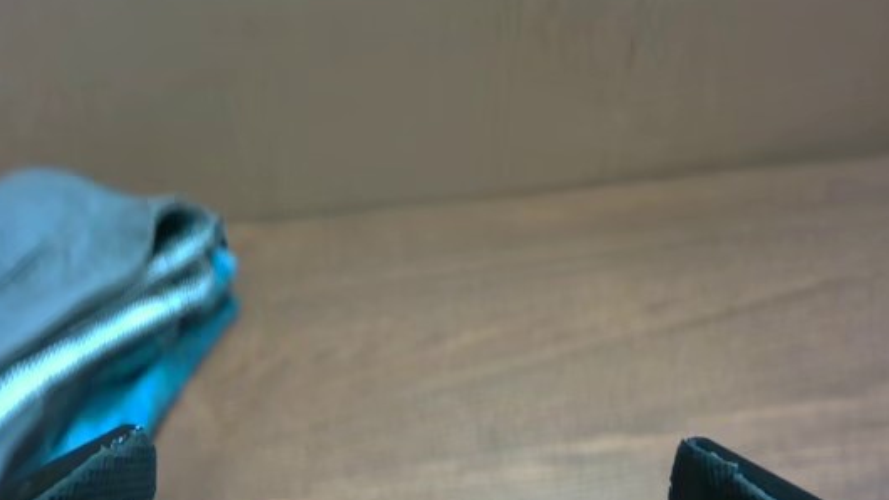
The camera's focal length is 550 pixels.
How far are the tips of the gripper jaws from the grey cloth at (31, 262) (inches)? 14.6 in
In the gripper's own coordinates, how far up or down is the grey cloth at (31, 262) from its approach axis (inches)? 3.4 in down
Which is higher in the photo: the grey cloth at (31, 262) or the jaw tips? the grey cloth at (31, 262)
